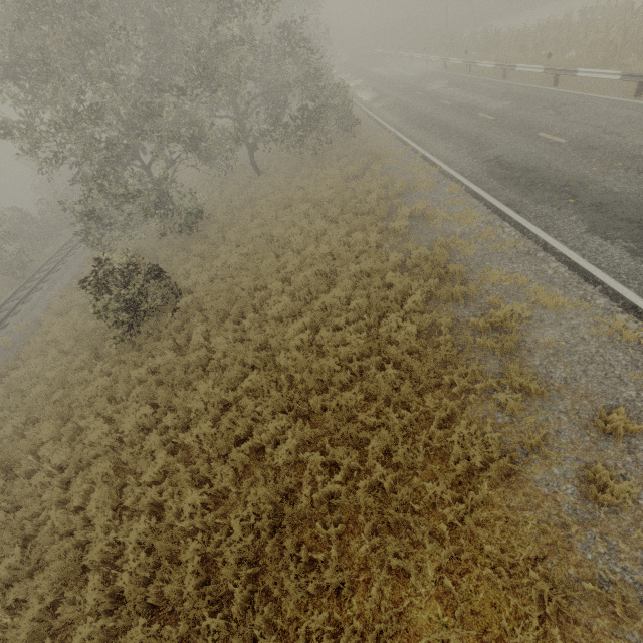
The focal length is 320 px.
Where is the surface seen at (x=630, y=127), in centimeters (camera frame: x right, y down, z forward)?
(1059, -666, 1102)

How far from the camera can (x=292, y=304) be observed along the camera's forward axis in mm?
9914

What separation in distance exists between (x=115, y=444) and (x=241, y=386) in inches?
140

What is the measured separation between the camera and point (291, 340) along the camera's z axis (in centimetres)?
852

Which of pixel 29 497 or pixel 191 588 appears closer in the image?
pixel 191 588

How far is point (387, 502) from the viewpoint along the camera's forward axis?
219 inches

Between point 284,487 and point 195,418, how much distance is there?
127 inches

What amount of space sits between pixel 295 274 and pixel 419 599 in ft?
29.8

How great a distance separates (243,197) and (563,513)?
19.6 meters

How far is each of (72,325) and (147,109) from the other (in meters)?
9.45

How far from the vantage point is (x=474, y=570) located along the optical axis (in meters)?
4.60

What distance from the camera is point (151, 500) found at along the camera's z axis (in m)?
6.66

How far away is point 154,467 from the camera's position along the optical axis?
738 cm

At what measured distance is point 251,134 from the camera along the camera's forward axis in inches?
713

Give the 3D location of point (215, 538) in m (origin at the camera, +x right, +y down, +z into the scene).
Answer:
(-1.92, 3.91, 5.81)

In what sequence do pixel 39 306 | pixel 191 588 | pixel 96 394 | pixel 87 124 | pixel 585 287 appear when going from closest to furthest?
pixel 191 588 < pixel 585 287 < pixel 96 394 < pixel 87 124 < pixel 39 306

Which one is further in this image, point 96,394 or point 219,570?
point 96,394

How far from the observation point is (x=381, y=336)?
818 cm

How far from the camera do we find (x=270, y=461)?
670 cm

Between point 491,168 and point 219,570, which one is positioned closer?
point 219,570

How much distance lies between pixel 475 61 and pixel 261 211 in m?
19.7

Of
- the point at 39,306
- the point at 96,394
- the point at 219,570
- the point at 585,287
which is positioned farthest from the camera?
the point at 39,306

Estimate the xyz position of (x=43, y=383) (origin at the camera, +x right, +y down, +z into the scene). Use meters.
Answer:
(-10.01, 2.23, 11.59)
